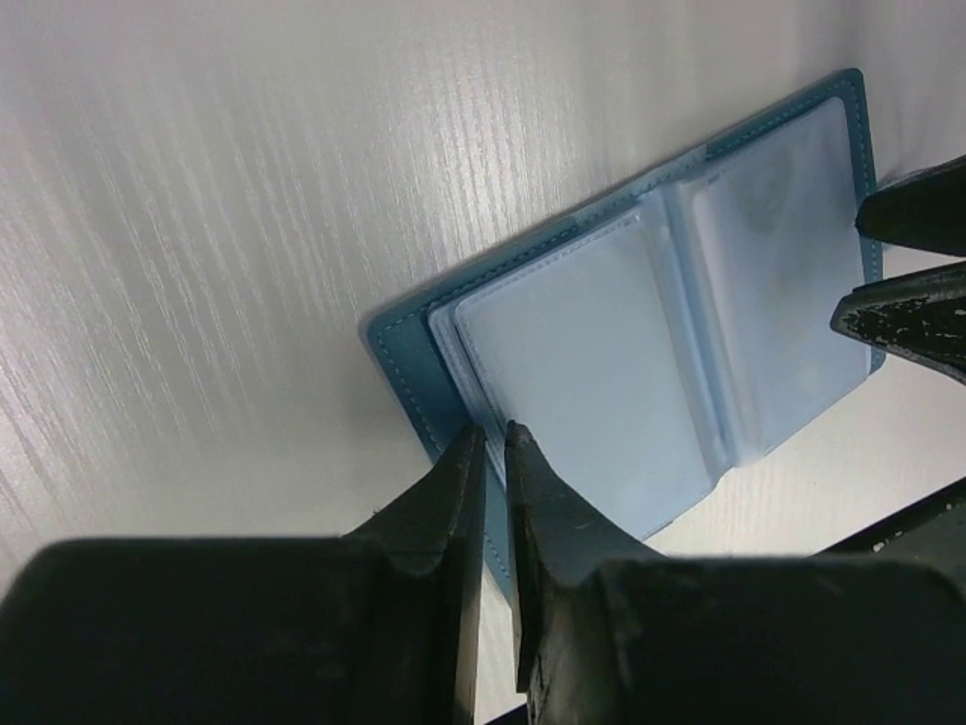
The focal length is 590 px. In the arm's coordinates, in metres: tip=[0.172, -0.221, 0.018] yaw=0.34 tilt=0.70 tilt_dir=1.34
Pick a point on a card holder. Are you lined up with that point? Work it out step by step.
Card holder: at (652, 331)
Where the gripper would land if it went straight down: (482, 428)
Offset right in the picture ≈ 0.046 m
Offset up in the picture ≈ 0.024 m
Picture right, in the arm's axes = (cos(yaw), sin(yaw)) = (cos(0.34), sin(0.34)) = (0.943, 0.333)
Picture up, in the arm's axes = (-sin(yaw), cos(yaw)) = (-0.333, 0.943)
Move = offset right × picture right + offset up × picture up = 0.046 × (0.943, 0.333) + 0.024 × (-0.333, 0.943) = (0.035, 0.038) m
Goal = tip + move = (0.172, -0.221) + (0.035, 0.038) = (0.207, -0.183) m
Distance to move = √(0.035² + 0.038²) = 0.052 m
Lined up (within 0.02 m)? 0.052 ≥ 0.02, so no
